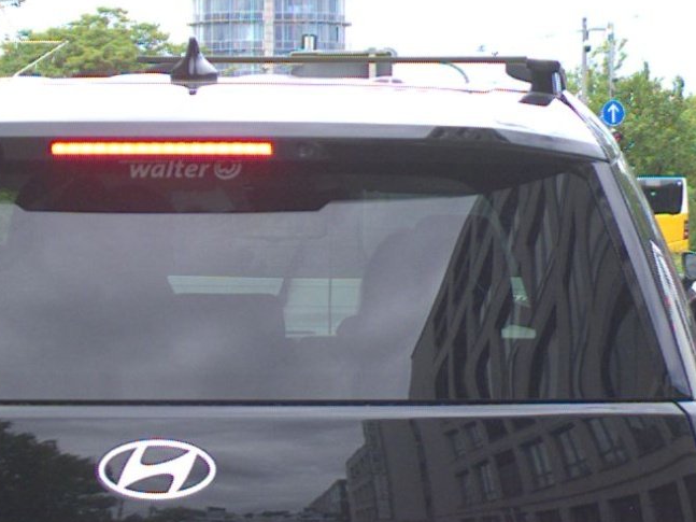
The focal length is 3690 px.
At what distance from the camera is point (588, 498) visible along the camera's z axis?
5216mm

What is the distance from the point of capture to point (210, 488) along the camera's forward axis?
506 cm

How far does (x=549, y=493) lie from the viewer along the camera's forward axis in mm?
5168

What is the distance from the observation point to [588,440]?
521 cm

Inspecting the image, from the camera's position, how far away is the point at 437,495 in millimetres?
5612

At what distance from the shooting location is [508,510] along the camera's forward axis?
5224mm
